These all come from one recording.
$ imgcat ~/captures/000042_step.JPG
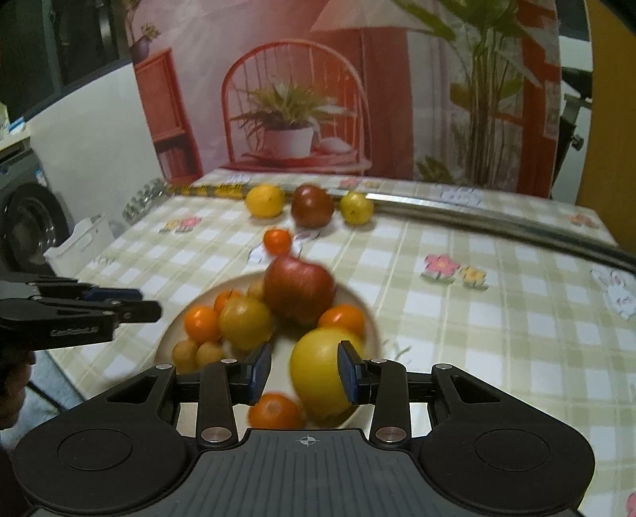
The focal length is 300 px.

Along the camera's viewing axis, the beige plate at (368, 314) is 0.245 m out.
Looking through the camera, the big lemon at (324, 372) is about 0.182 m away.
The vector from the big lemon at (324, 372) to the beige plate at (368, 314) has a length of 0.080 m.
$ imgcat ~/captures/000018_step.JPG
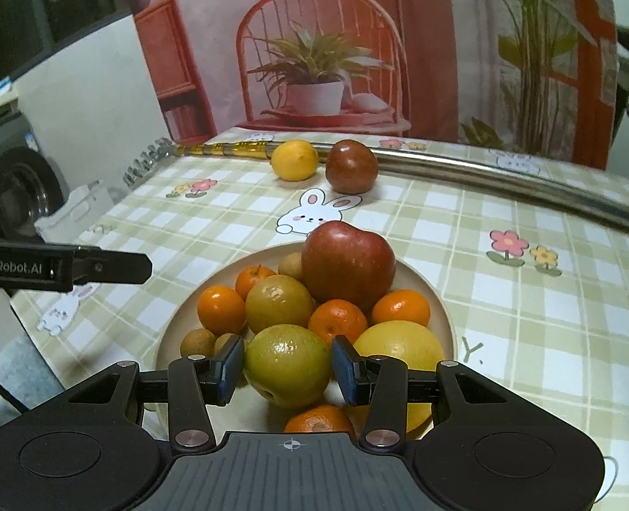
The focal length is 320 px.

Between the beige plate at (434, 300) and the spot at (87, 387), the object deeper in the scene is the beige plate at (434, 300).
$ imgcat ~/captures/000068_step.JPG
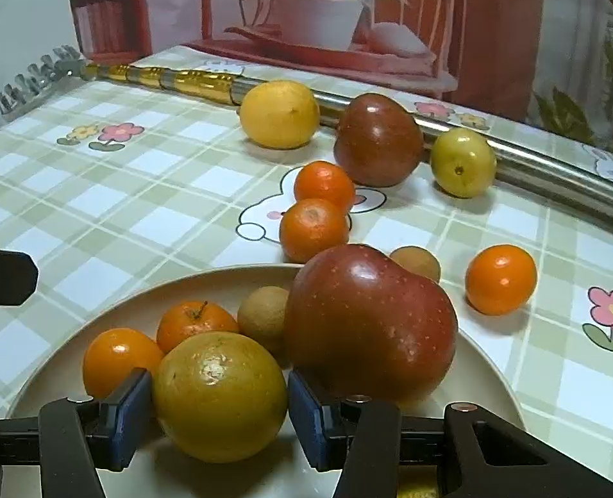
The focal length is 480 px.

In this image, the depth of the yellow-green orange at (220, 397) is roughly 0.125 m.
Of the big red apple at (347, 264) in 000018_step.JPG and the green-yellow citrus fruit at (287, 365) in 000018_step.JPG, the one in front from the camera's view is the green-yellow citrus fruit.
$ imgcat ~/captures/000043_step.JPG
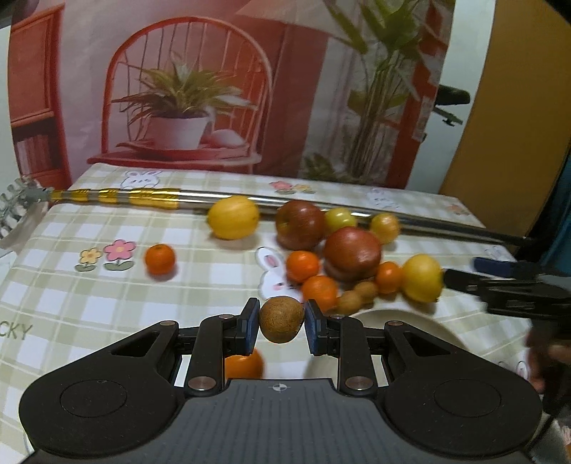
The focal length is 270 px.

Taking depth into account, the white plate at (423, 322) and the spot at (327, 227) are 0.175 m apart.
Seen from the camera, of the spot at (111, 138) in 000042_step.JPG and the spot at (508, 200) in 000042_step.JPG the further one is the spot at (111, 138) in 000042_step.JPG.
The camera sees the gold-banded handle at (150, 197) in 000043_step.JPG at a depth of 0.348 m.
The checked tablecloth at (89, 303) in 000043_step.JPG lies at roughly 0.214 m from the camera.
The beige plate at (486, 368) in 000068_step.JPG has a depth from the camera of 0.180 m.
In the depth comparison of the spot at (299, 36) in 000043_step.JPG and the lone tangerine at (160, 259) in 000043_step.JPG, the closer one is the lone tangerine at (160, 259) in 000043_step.JPG.
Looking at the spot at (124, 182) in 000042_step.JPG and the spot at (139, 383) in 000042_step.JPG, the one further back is the spot at (124, 182) in 000042_step.JPG.
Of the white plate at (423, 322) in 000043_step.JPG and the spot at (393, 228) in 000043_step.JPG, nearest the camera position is the white plate at (423, 322) in 000043_step.JPG.
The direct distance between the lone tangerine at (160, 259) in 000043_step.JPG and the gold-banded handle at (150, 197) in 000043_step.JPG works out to 0.138 m.
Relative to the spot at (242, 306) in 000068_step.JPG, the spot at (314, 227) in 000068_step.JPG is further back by 0.044 m.
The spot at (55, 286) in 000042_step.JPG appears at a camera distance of 0.183 m.
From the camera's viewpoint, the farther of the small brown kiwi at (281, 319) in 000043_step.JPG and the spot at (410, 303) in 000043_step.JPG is the spot at (410, 303) in 000043_step.JPG.
